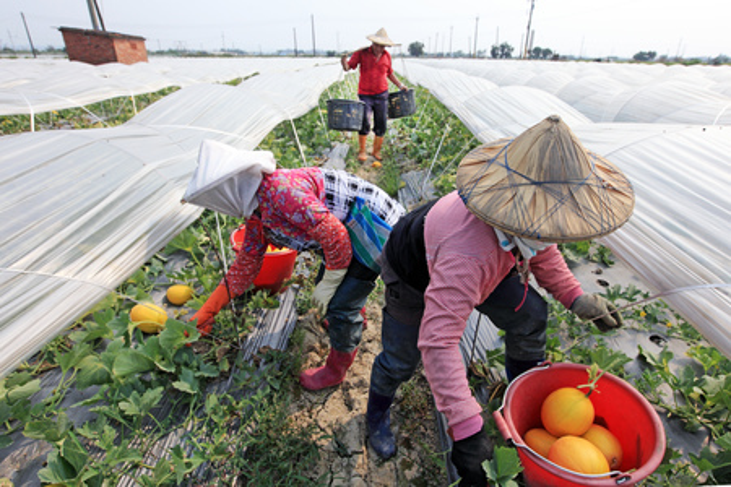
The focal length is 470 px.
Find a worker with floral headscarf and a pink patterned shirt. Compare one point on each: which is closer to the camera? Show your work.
Worker with floral headscarf: at (298, 229), depth ≈ 145.1 cm
Pink patterned shirt: at (465, 293), depth ≈ 100.1 cm
Compare the depths: 100.1 < 145.1
Answer: pink patterned shirt
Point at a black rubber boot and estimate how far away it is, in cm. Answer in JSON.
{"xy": [380, 426], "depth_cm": 156.7}
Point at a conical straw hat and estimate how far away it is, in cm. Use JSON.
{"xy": [545, 185], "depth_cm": 97.6}
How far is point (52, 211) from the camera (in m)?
1.352
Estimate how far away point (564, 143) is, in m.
0.976
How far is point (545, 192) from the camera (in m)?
0.975
